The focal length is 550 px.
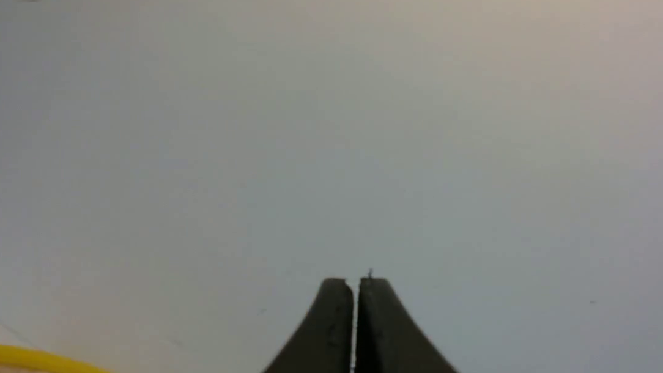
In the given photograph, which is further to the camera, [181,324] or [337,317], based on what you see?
[181,324]

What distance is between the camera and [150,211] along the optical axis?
22.59 inches

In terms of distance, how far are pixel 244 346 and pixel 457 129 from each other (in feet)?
1.061

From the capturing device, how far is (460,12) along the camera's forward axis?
22.07 inches

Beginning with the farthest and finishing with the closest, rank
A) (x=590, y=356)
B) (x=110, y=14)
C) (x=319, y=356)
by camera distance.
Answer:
(x=590, y=356)
(x=110, y=14)
(x=319, y=356)

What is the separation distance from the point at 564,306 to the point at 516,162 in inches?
6.51

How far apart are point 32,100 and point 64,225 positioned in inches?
5.08

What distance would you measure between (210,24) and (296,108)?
0.119m

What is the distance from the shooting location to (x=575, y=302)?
0.596 meters

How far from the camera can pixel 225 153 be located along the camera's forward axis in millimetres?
570

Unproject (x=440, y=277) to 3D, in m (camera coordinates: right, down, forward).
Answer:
(0.116, 0.097, 0.584)

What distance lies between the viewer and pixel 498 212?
0.582 meters

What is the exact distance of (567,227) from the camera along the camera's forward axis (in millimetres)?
588

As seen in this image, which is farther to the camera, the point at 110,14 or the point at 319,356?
the point at 110,14

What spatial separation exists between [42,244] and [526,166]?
0.506 metres

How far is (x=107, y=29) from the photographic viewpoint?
55.5 centimetres

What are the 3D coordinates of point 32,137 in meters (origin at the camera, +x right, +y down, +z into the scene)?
(-0.298, -0.049, 0.563)

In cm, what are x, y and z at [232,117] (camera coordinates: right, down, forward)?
(-10.1, -7.0, 56.7)

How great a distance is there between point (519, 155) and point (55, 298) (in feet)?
1.659

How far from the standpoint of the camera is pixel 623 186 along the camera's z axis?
589mm

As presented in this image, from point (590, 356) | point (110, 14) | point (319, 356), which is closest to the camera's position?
point (319, 356)

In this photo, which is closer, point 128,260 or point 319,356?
point 319,356

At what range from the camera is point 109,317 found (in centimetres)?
58.8
